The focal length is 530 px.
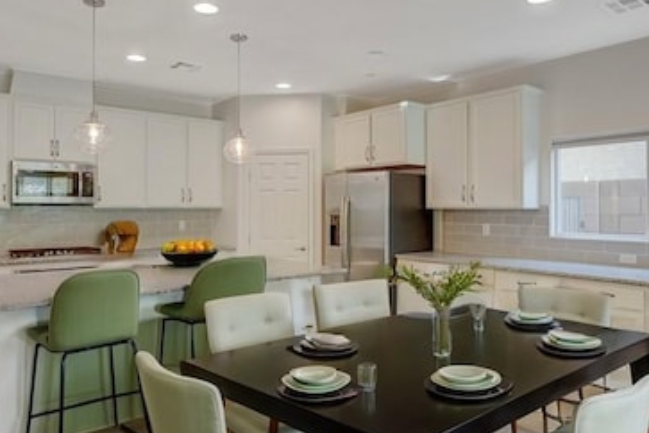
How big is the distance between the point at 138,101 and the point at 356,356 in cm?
471

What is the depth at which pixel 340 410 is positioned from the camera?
5.34 feet

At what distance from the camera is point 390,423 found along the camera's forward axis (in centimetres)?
153

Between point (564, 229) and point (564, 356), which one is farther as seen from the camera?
point (564, 229)

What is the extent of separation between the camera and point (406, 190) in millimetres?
5249

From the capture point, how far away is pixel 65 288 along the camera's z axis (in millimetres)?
2569

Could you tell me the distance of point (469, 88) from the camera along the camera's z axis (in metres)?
5.25

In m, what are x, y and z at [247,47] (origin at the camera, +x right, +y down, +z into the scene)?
(-0.62, -1.36, 4.17)

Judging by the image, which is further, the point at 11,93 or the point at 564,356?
the point at 11,93

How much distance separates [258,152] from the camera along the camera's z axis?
591 cm

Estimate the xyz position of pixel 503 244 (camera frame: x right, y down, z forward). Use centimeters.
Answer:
(167, 26, 502)

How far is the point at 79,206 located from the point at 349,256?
9.39ft

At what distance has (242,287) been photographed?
318 cm

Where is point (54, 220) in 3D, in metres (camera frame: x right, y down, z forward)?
(-2.81, 0.04, 5.38)

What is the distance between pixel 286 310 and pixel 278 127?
3.52 meters

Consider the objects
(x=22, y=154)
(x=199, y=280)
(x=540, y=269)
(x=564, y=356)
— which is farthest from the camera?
(x=22, y=154)

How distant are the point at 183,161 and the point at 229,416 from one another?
4009 mm

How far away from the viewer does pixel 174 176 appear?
232 inches

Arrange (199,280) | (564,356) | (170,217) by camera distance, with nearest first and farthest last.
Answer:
(564,356) < (199,280) < (170,217)

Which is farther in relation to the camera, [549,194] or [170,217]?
[170,217]

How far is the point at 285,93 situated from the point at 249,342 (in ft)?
12.6

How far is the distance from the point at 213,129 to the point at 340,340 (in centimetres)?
443

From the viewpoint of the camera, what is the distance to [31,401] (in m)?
2.92
